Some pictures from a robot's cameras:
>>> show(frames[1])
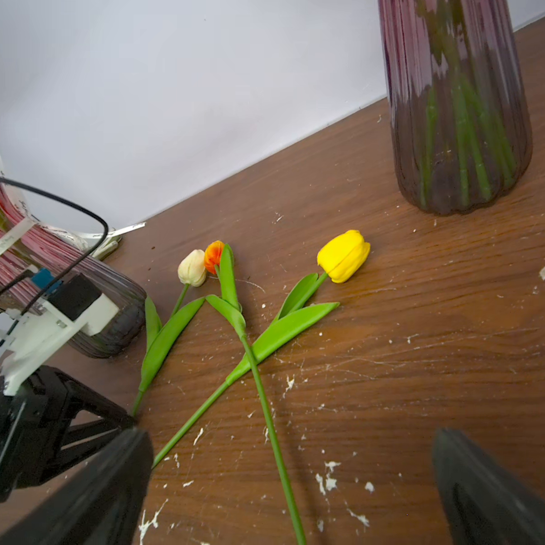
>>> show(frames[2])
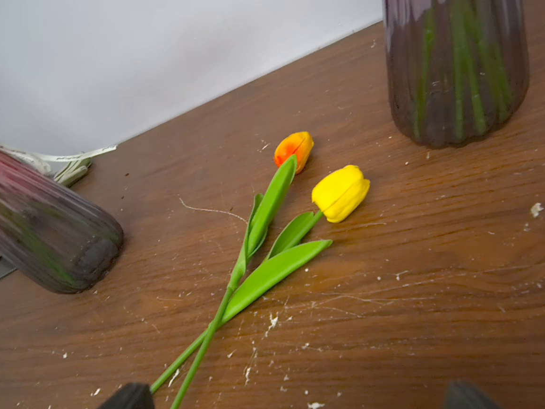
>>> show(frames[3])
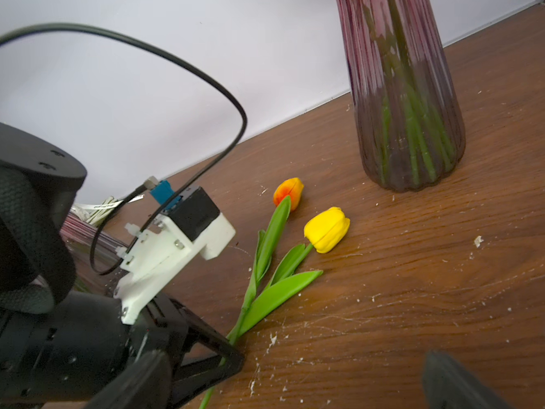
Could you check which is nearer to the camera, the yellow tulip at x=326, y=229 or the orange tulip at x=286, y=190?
the yellow tulip
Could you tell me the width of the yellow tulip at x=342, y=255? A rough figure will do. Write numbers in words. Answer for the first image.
four centimetres
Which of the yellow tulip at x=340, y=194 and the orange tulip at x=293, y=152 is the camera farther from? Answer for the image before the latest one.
the orange tulip
